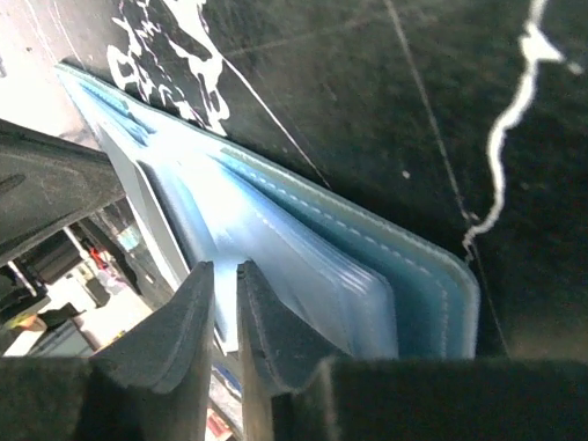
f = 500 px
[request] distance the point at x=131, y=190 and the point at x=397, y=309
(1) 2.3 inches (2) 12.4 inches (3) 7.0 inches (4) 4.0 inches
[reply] (4)
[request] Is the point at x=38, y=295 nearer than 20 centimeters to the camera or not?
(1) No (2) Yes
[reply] (1)
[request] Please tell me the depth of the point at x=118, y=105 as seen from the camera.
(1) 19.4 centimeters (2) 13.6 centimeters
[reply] (2)
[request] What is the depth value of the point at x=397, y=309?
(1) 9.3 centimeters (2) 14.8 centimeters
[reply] (1)
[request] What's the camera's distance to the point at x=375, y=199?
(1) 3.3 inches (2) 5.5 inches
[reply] (1)
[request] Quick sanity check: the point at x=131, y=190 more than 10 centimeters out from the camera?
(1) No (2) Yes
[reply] (2)
